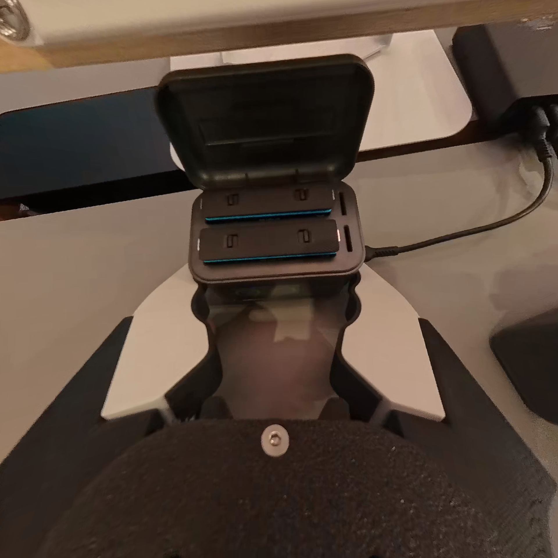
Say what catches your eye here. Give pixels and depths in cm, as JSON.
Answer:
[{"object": "lidded charger", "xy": [276, 241], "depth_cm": 9.5}]

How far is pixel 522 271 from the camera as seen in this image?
13.9 cm

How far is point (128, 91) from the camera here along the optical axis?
205 mm

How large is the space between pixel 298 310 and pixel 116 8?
13.2cm

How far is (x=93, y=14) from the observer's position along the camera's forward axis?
0.061 m

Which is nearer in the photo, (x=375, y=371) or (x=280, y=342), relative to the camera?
(x=375, y=371)

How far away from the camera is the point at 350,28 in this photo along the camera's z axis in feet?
0.243

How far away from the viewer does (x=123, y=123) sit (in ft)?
0.640

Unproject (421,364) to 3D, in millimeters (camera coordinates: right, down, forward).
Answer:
(43, 26, 70)

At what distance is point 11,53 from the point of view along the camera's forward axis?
82mm

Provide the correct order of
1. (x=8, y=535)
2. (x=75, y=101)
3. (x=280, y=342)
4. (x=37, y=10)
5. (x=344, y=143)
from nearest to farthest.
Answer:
(x=8, y=535) < (x=37, y=10) < (x=344, y=143) < (x=280, y=342) < (x=75, y=101)

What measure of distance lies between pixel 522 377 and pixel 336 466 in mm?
129

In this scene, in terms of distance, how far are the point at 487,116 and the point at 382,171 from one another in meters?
0.080

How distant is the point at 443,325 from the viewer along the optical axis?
13.4 centimetres

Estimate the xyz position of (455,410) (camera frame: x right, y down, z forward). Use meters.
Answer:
(0.045, 0.033, 0.059)

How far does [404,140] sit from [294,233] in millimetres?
137

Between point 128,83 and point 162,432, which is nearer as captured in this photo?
point 162,432

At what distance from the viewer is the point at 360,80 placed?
7.8 cm
